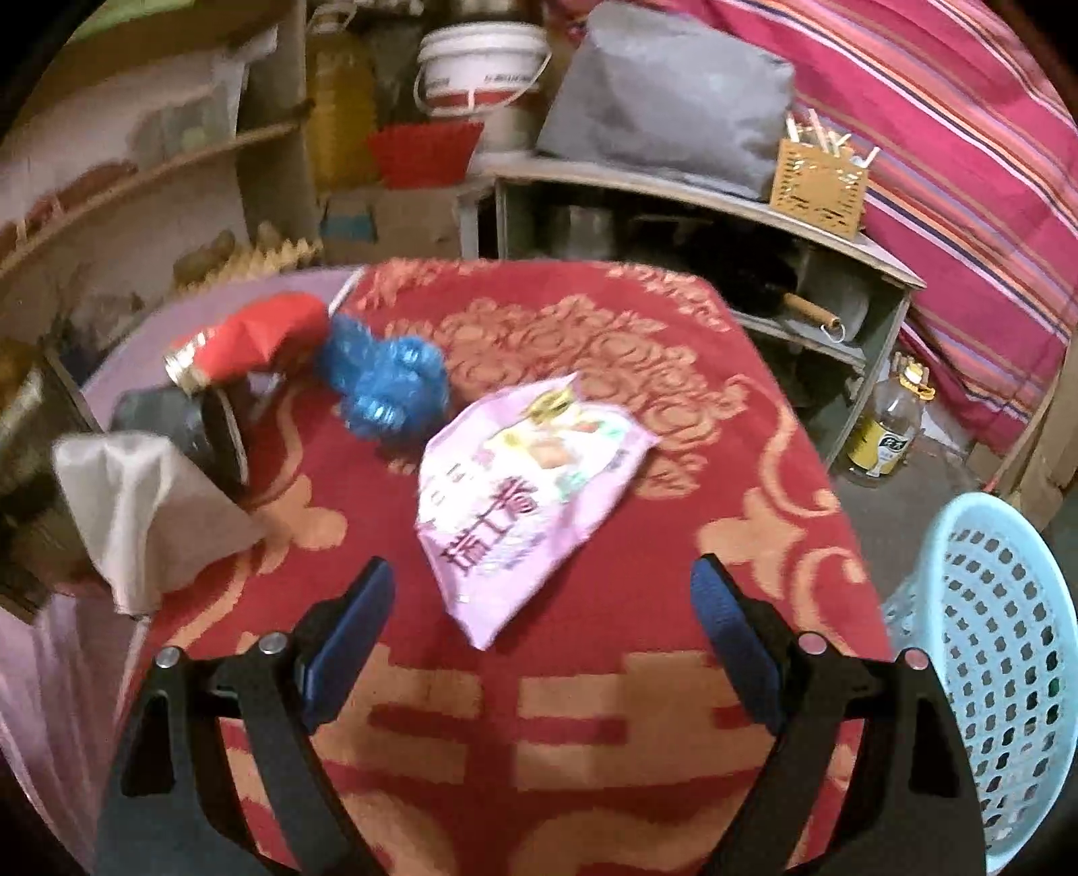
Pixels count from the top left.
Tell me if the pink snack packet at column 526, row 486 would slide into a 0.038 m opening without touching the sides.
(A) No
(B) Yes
A
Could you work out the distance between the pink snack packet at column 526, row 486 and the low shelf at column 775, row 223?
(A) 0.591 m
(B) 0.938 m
A
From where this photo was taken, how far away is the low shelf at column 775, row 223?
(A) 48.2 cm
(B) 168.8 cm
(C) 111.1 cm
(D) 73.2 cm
A
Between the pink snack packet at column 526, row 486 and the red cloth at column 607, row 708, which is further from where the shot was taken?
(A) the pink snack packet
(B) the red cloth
A
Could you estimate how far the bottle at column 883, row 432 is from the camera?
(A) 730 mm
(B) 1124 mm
A
